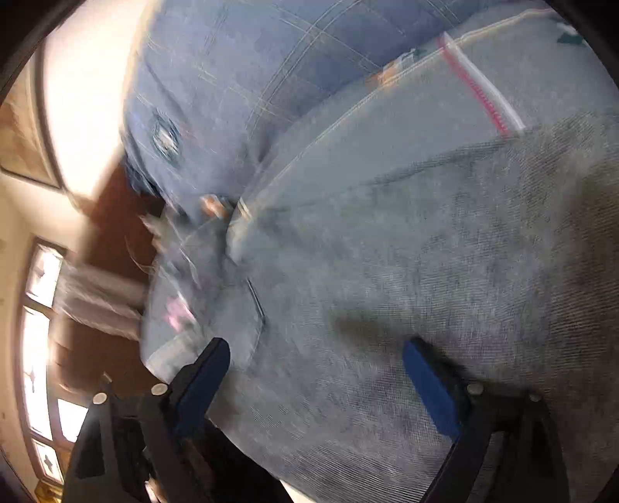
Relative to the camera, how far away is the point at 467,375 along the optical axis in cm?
7.9

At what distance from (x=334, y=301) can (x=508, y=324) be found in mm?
108

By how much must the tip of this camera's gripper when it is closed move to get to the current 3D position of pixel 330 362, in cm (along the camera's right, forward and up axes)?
(0.9, 1.5, -2.3)

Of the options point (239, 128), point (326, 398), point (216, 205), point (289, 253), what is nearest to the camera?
point (326, 398)

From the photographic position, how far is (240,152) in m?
0.415

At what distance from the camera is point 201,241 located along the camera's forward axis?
1.659 ft

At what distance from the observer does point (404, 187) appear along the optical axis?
133mm

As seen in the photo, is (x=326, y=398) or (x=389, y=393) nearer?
(x=389, y=393)

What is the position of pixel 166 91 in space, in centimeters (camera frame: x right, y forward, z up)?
(-30.2, 31.4, 36.7)

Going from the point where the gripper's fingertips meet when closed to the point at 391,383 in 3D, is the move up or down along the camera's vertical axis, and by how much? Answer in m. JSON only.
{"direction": "down", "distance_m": 0.022}

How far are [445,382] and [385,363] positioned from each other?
0.150ft

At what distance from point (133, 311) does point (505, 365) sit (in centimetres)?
80.9

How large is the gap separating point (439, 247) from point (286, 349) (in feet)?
0.441

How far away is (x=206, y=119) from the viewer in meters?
0.362

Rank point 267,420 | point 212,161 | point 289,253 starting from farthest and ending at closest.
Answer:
point 212,161 > point 289,253 > point 267,420

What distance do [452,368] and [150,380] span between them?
32.05 inches

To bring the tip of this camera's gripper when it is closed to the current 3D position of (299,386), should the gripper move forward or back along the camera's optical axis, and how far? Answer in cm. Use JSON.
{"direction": "forward", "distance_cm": 2.7}

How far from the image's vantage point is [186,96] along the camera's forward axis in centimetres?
32.1

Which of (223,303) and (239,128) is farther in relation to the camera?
(239,128)

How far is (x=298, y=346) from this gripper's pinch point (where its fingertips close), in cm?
4.7

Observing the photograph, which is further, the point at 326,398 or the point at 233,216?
the point at 233,216

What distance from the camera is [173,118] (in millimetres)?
371

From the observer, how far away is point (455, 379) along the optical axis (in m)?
0.072

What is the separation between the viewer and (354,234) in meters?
0.159

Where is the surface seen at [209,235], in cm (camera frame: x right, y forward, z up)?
(-24.3, 51.2, 7.9)

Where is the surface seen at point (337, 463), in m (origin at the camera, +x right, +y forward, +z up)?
(0.014, 0.107, -0.116)

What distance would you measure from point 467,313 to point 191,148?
1.855 ft
